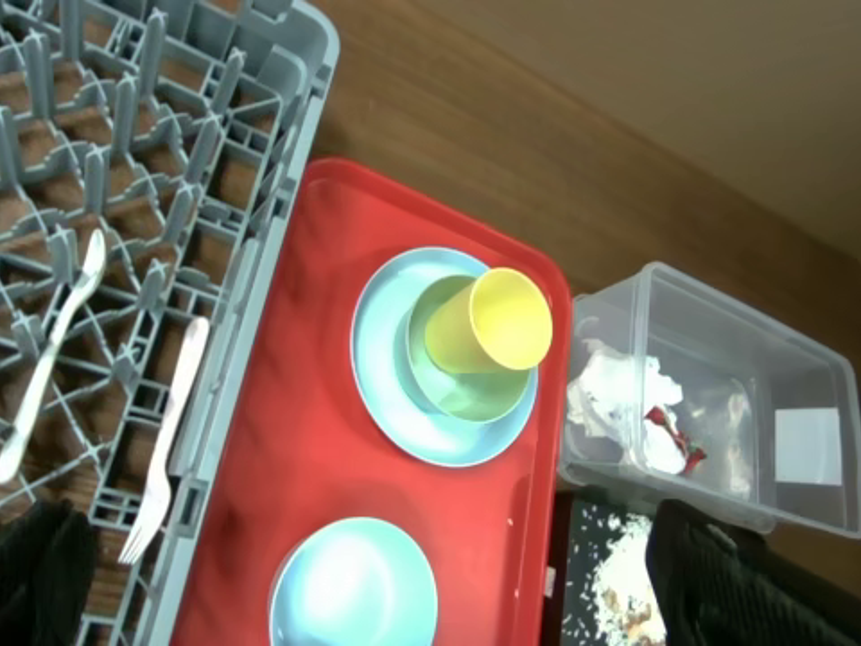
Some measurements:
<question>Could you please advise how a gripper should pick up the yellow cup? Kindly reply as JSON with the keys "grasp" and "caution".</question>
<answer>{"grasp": "Pinch the cup gently by its rim or around its sides, then lift it slowly.", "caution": "It is tilted inside a bowl, so avoid dragging the bowl and plate along with it."}</answer>
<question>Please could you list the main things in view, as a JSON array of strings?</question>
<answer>["grey dish rack", "white spoon", "white fork", "red tray", "light blue plate", "pale green bowl", "yellow cup", "light blue bowl", "clear plastic container with white and red scraps inside", "dark speckled surface with pale crumbs", "black gripper fingers", "wooden surface"]</answer>
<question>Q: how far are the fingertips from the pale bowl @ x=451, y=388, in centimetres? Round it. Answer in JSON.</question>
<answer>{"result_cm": 40}</answer>
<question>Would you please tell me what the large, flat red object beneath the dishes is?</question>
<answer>It is a red tray.</answer>
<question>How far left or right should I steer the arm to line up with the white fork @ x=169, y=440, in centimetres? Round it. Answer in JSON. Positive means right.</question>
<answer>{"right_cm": -13}</answer>
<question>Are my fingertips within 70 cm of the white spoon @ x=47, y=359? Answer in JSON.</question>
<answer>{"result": true}</answer>
